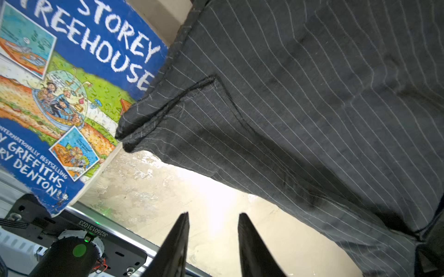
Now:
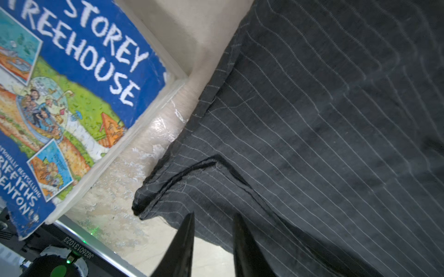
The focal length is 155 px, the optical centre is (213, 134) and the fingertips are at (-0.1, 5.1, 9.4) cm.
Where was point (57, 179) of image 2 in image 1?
[82, 161]
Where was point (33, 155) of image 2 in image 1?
[55, 143]
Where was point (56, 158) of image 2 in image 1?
[79, 142]
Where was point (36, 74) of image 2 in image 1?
[52, 68]
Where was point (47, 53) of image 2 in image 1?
[62, 48]
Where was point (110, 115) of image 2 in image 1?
[129, 100]
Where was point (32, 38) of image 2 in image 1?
[46, 34]
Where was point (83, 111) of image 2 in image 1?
[102, 99]
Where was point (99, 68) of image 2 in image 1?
[115, 61]
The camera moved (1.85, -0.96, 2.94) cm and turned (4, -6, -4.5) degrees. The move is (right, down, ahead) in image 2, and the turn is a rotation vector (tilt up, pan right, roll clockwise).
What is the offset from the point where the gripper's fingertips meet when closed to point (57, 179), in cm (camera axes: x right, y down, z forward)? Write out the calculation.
Same point in image 1: (82, 161)
Lens distortion: small
Without the rotation = (82, 161) rotated by (-4, 6, 4.5) degrees = (104, 161)
Parallax in x = 104 - 57 = 47 px
Pixels from centre = 104 - 213 = -109 px
Depth = (focal length * move right - pixels from centre * move ahead) / parallax = (155 * 1.85 - (-109) * 2.94) / 47 = (286.75 - (-320.46)) / 47 = 607.21 / 47 = 12.9 cm
Right of the camera = (x - centre x) * depth / focal length = (57 - 213) * 12.9 / 155 = -13.0 cm
Down from the camera = (y - centre y) * depth / focal length = (179 - 134) * 12.9 / 155 = 3.7 cm
Offset = (right, down, depth) - fingertips = (-13.0, 3.7, 12.9) - (-0.1, 5.1, 9.4) = (-12.9, -1.4, 3.5) cm
Would the fingertips close on that exact spot? no
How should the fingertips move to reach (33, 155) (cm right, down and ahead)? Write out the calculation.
Same point in image 1: (55, 143)
Lens distortion: small
Without the rotation = (55, 143) rotated by (-4, 6, 4.5) degrees = (84, 142)
Parallax in x = 84 - 33 = 51 px
Pixels from centre = 84 - 213 = -129 px
Depth = (focal length * move right - pixels from centre * move ahead) / parallax = (155 * 1.85 - (-129) * 2.94) / 51 = (286.75 - (-379.26)) / 51 = 666.01 / 51 = 13.1 cm
Right of the camera = (x - centre x) * depth / focal length = (33 - 213) * 13.1 / 155 = -15.2 cm
Down from the camera = (y - centre y) * depth / focal length = (155 - 134) * 13.1 / 155 = 1.8 cm
Offset = (right, down, depth) - fingertips = (-15.2, 1.8, 13.1) - (-0.1, 5.1, 9.4) = (-15.1, -3.3, 3.7) cm
Would the fingertips close on that exact spot? no
